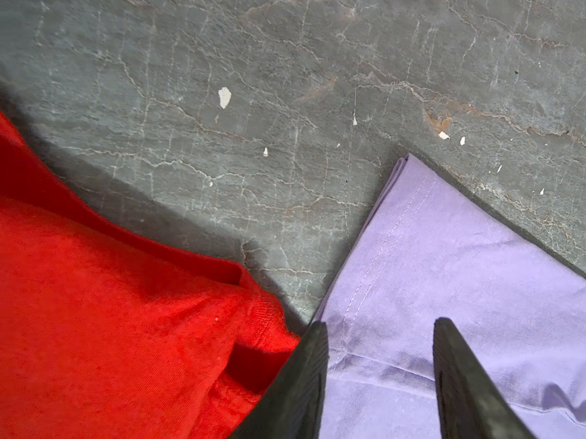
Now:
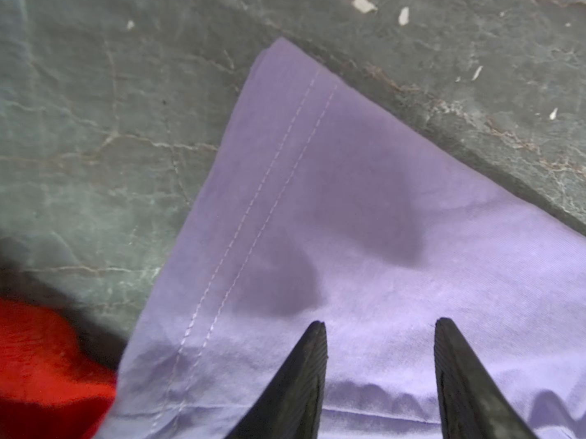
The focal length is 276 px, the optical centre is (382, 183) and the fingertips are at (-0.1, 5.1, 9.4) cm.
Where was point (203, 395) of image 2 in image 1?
[355, 348]
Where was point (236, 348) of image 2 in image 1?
[370, 322]
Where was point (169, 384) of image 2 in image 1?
[342, 336]
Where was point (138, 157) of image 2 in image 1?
[329, 208]
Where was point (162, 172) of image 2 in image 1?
[339, 217]
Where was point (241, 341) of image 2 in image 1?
[372, 319]
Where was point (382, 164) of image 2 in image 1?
[450, 217]
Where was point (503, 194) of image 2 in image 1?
[517, 237]
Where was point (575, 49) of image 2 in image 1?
[551, 156]
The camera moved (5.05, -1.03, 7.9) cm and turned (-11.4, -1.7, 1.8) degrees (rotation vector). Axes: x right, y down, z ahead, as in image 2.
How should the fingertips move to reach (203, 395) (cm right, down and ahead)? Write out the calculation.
Match in image 1: (355, 348)
Lens distortion: small
Without the rotation = (355, 348) rotated by (11.4, 1.7, -1.8) degrees = (369, 281)
Shift in x = 369 - 203 = 166 px
Pixels from centre = 369 - 382 = -13 px
Depth = (focal length * move right - pixels from centre * move ahead) / shift = (276 * 5.05 - (-13) * 7.9) / 166 = (1393.8 - (-102.7)) / 166 = 1496.5 / 166 = 9.0 cm
Right of the camera ≈ -5.8 cm
Down from the camera ≈ 6.5 cm
Offset = (right, down, depth) - fingertips = (-5.8, 6.5, 9.0) - (-0.1, 5.1, 9.4) = (-5.7, 1.4, -0.4) cm
Would the fingertips close on that exact spot? no
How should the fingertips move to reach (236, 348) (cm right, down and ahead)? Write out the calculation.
Match in image 1: (370, 322)
Lens distortion: small
Without the rotation = (370, 322) rotated by (11.4, 1.7, -1.8) degrees = (382, 259)
Shift in x = 382 - 236 = 146 px
Pixels from centre = 382 - 382 = 0 px
Depth = (focal length * move right - pixels from centre * move ahead) / shift = (276 * 5.05 - 0 * 7.9) / 146 = (1393.8 - 0) / 146 = 1393.8 / 146 = 9.5 cm
Right of the camera ≈ -5.0 cm
Down from the camera ≈ 5.3 cm
Offset = (right, down, depth) - fingertips = (-5.0, 5.3, 9.5) - (-0.1, 5.1, 9.4) = (-4.9, 0.2, 0.1) cm
Would the fingertips close on that exact spot? maybe
